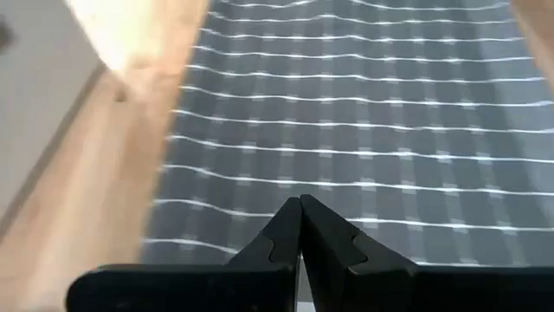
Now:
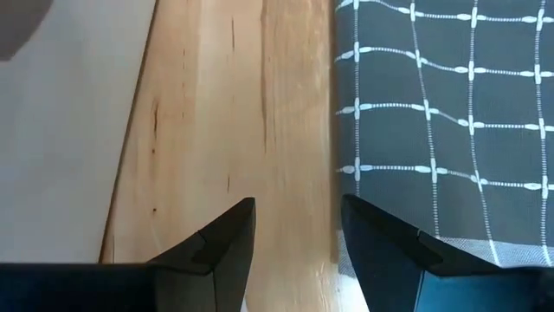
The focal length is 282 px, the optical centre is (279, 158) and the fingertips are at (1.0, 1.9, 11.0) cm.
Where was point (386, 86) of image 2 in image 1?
[183, 188]
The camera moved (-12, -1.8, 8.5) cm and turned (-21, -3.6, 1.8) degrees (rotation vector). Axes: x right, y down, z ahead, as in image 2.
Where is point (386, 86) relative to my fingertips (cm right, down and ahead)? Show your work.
In image 1: (183, 188)
Lens distortion: small
Without the rotation = (183, 188) rotated by (21, 3.6, -1.8) degrees = (200, 86)
Parallax in x = 200 - 386 = -186 px
Pixels from centre = 200 - 279 = -79 px
Depth = (focal length * move right - pixels from centre * move ahead) / parallax = (282 * (-12) - (-79) * 8.5) / (-186) = (-3384 - (-671.5)) / (-186) = -2712.5 / (-186) = 14.6 cm
Right of the camera = (x - centre x) * depth / focal length = (386 - 279) * 14.6 / 282 = 5.5 cm
Down from the camera = (y - centre y) * depth / focal length = (86 - 158) * 14.6 / 282 = -3.7 cm
Offset = (right, down, depth) - fingertips = (5.5, -3.7, 14.6) - (1.0, 1.9, 11.0) = (4.5, -5.6, 3.6) cm
Is that point where the fingertips would close? no
